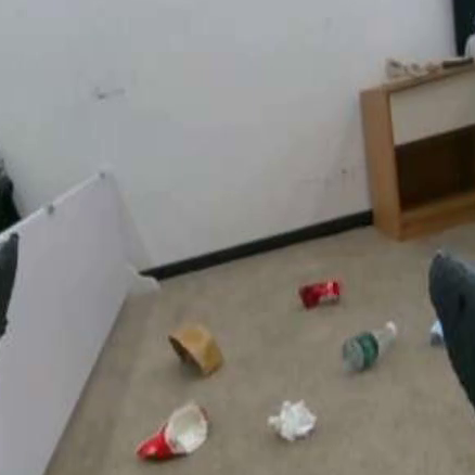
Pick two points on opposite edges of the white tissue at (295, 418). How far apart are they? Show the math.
Actual size ≈ 7.7 cm
Edge pixels: (279, 435), (307, 407)
Apparent size = √((307 − 279)² + (435 − 407)²) = 40 px
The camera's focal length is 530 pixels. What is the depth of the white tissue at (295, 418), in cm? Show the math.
Depth = focal length × actual size ÷ apparent size = 530 × 7.7 ÷ 40 = 102.0 cm
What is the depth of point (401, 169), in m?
2.207
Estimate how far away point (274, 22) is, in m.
2.167
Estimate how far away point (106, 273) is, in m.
1.935
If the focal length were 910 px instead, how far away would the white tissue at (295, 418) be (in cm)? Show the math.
Depth = focal length × actual size ÷ apparent size = 910 × 7.7 ÷ 40 = 175.2 cm
